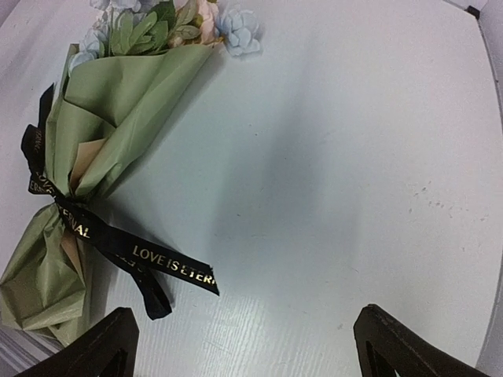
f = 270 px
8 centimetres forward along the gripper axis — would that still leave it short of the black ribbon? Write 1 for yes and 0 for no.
1

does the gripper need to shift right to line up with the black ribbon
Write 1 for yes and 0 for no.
0

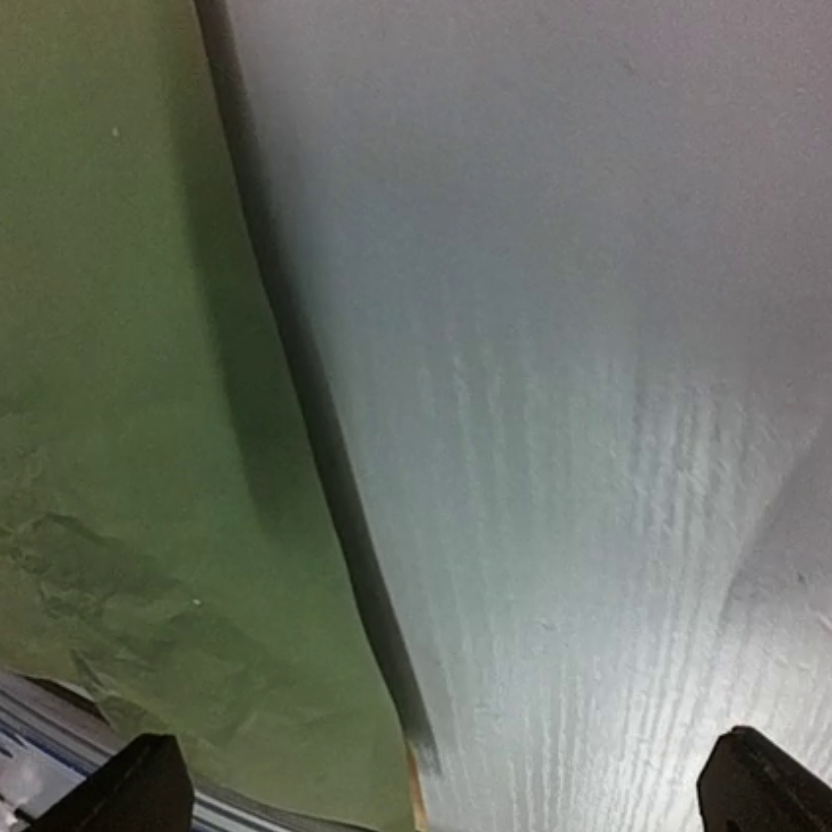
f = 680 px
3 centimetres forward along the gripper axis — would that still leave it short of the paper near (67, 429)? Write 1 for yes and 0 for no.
1

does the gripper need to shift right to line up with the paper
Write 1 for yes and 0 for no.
0

